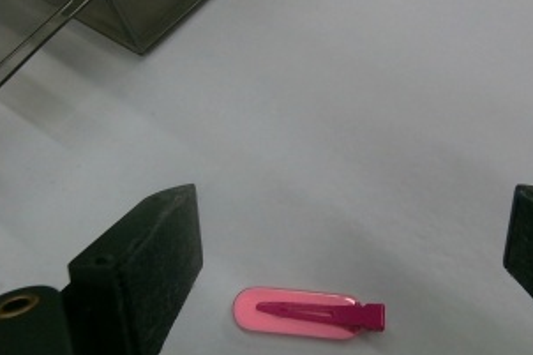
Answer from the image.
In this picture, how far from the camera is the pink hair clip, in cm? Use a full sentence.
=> The estimated depth of the pink hair clip from the camera is 13.8 centimetres.
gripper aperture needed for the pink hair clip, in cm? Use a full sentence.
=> The physical width of the pink hair clip comes out to 1.5 centimetres.
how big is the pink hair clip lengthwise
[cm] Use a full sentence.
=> At full length, the pink hair clip measures close to 5.4 centimetres.
